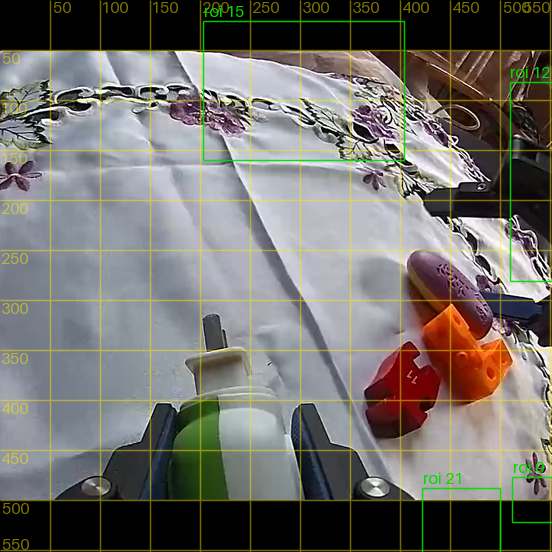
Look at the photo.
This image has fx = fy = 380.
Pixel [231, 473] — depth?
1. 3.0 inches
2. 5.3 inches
1
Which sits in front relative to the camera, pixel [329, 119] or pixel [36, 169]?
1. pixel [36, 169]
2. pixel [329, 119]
1
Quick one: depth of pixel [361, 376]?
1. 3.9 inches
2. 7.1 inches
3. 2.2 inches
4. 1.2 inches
2
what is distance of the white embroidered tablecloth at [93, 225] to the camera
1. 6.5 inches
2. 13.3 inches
1
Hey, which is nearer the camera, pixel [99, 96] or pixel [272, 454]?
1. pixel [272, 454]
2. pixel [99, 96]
1
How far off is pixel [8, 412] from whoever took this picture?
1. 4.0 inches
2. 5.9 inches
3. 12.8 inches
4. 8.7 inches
1
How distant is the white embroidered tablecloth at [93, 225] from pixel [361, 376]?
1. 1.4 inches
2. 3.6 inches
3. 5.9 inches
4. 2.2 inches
3
